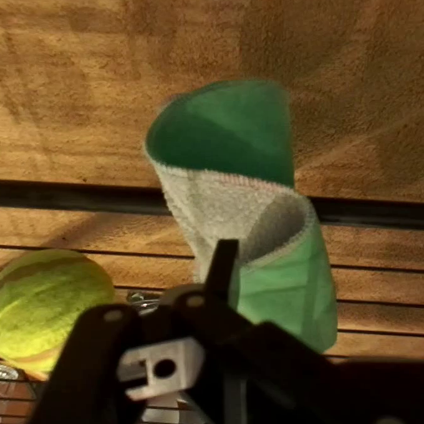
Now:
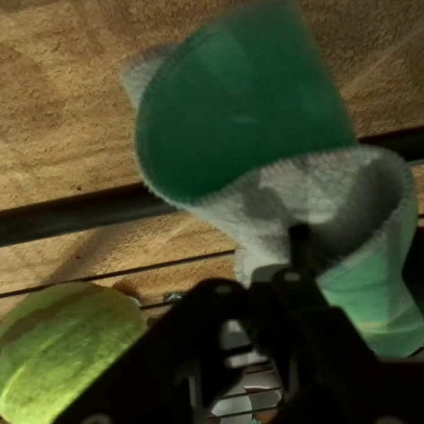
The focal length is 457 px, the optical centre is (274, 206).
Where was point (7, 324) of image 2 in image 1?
[11, 267]
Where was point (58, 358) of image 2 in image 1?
[45, 301]
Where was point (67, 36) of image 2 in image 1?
[115, 60]
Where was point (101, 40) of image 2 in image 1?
[141, 70]
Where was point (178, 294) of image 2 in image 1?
[141, 294]
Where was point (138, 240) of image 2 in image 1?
[122, 236]
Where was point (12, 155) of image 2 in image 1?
[39, 138]
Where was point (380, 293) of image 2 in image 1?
[296, 310]
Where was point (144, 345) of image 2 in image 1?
on the gripper
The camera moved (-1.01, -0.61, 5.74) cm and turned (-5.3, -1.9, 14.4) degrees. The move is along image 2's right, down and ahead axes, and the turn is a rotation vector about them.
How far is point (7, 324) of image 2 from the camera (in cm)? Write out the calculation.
In image 1: (11, 267)
Lens distortion: small
Corrected for the turn = (11, 267) rotated by (5.3, 1.9, -14.4) degrees = (52, 284)
Shift in x = 52 - 7 = 45 px
Pixels from centre = 52 - 274 = -222 px
Depth = (focal length × move right - pixels from centre × move ahead) / shift = (457 × (-1.01) - (-222) × 5.74) / 45 = (-461.57 - (-1274.28)) / 45 = 812.71 / 45 = 18.1 cm
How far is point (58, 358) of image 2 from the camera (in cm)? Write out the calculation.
In image 1: (45, 301)
Lens distortion: small
Corrected for the turn = (45, 301) rotated by (5.3, 1.9, -14.4) degrees = (92, 307)
Shift in y = 307 - 358 = -51 px
Pixels from centre = 307 - 206 = 101 px
Depth = (focal length × move down - pixels from centre × move ahead) / shift = (457 × (-0.61) - 101 × 5.74) / (-51) = (-278.77 - 579.74) / (-51) = -858.51 / (-51) = 16.8 cm
